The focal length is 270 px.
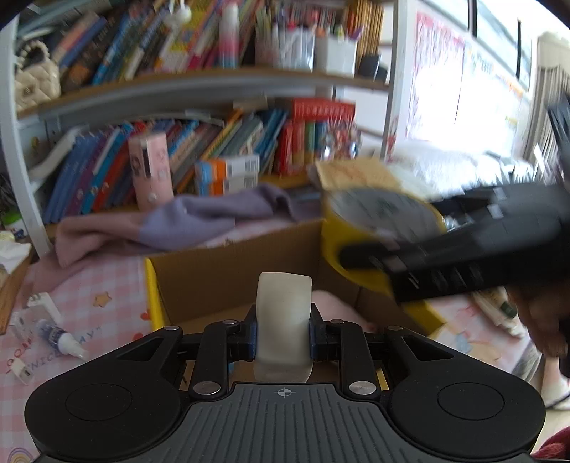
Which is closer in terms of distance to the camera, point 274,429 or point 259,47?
point 274,429

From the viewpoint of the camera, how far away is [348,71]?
546mm

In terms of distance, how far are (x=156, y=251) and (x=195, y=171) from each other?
21.2 cm

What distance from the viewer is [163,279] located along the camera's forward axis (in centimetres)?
29.4

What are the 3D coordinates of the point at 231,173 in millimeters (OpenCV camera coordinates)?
(-126, -165, 581)

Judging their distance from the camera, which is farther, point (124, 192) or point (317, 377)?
point (124, 192)

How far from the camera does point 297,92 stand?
0.773 meters

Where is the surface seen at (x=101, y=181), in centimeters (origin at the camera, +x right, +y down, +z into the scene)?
(-42.5, -14.9, 49.0)

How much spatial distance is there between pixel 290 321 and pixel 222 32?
0.594 m

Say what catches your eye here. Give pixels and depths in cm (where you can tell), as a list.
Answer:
- pink checked tablecloth [89,295]: 36.0 cm
- white plug [19,368]
- small dropper bottle [62,338]
- yellow cardboard box [228,270]: 33.2 cm

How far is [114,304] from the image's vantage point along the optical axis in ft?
1.162

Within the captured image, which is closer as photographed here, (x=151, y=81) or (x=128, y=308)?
(x=128, y=308)

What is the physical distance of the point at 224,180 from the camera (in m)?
0.581

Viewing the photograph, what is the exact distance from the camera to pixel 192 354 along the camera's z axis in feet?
0.291

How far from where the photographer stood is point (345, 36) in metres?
0.483

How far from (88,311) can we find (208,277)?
0.754ft

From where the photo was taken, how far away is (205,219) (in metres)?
0.503

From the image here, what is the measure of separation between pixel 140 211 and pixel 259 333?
52.3cm
